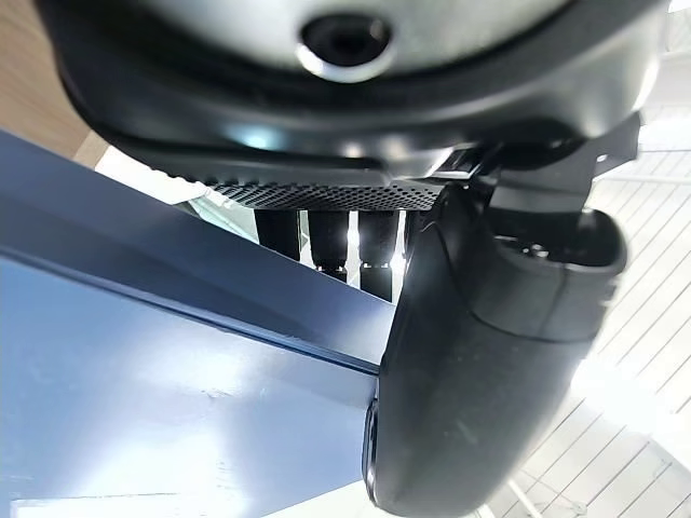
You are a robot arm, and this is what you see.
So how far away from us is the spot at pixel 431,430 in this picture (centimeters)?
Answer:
7.3 centimeters
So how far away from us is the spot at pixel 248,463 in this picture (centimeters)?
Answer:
14.1 centimeters
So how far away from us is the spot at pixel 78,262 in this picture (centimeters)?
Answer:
6.8 centimeters
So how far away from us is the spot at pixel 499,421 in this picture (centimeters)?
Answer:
6.6 centimeters
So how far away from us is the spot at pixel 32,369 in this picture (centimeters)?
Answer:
7.9 centimeters
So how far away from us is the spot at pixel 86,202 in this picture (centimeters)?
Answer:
8.0 centimeters
